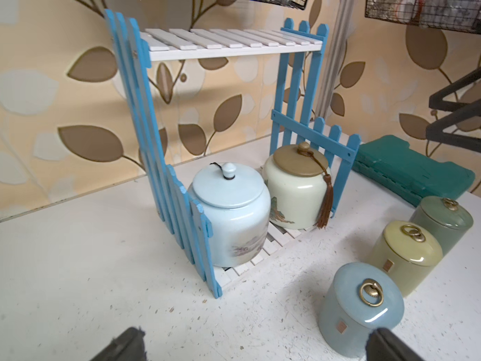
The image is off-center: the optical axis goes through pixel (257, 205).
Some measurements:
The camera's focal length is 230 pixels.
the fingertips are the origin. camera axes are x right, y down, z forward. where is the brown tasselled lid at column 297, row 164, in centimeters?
6.4, -11.7, 29.0
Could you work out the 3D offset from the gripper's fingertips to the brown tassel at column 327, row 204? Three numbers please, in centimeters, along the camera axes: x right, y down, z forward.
12.0, -5.4, 31.0
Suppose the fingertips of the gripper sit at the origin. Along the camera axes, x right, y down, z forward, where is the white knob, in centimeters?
-4.0, -9.8, 21.1
